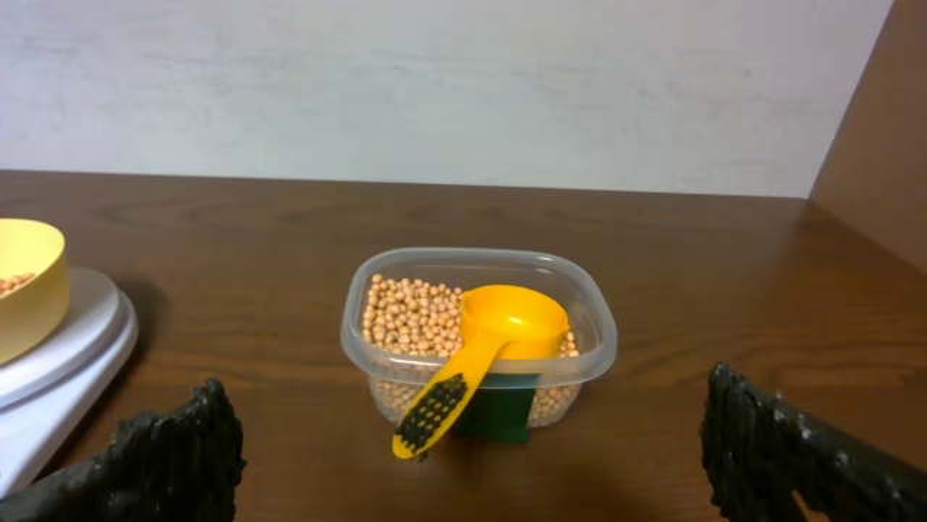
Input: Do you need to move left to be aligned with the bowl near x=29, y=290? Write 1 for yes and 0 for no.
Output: 1
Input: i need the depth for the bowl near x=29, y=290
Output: 25.6 cm
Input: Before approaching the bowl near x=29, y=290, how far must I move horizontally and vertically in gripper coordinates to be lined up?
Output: left by 23.7 cm, down by 5.1 cm
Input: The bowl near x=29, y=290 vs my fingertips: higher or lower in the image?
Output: higher
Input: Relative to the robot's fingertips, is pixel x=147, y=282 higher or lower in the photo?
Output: higher
